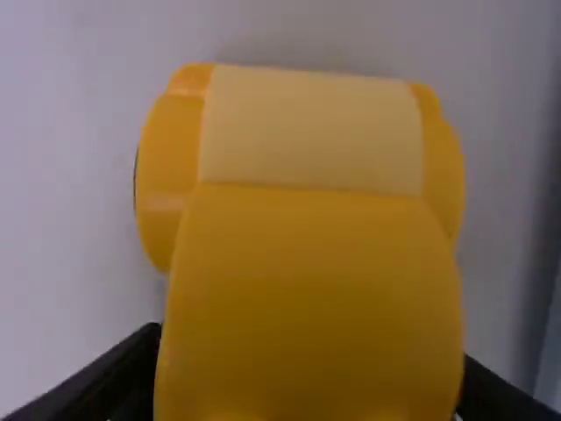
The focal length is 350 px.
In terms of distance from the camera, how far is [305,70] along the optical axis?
0.077 metres

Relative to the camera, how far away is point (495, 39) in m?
0.076

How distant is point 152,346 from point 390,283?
6.2cm

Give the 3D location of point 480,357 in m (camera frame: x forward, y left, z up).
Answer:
(0.107, -0.063, -0.045)

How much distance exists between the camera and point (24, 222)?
0.088 metres

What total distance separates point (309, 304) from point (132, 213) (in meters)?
0.056

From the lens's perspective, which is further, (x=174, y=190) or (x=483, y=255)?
(x=483, y=255)

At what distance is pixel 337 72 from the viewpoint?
77 millimetres

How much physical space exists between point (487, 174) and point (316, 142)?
2.10 inches

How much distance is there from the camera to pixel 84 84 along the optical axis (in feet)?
0.252

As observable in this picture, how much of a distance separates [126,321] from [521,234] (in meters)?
0.114

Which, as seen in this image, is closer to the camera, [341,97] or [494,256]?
[341,97]

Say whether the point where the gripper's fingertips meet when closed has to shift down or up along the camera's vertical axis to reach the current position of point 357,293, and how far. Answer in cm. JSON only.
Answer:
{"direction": "up", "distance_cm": 2.2}

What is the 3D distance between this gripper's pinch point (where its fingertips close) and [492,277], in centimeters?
6.2

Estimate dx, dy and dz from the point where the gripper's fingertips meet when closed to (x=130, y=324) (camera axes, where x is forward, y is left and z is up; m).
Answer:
(0.005, 0.045, 0.003)

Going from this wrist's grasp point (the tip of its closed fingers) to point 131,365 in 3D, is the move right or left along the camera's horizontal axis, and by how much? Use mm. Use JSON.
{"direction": "left", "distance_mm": 33}

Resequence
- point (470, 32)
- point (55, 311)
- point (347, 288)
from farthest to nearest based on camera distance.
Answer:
1. point (55, 311)
2. point (470, 32)
3. point (347, 288)

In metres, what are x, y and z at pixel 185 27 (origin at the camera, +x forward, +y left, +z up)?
(0.074, 0.021, 0.040)

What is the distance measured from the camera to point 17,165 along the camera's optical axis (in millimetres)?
83

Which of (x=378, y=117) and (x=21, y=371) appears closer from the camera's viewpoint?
(x=378, y=117)

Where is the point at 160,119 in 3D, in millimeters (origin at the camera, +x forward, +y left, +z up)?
(63, 22, 17)

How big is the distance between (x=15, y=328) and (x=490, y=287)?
139 mm

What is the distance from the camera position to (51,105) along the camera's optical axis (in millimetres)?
78

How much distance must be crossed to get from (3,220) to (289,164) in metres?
0.079

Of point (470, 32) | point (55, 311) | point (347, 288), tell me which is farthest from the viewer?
point (55, 311)

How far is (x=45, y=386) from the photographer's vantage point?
10.6 cm

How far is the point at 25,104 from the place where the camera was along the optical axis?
0.256ft
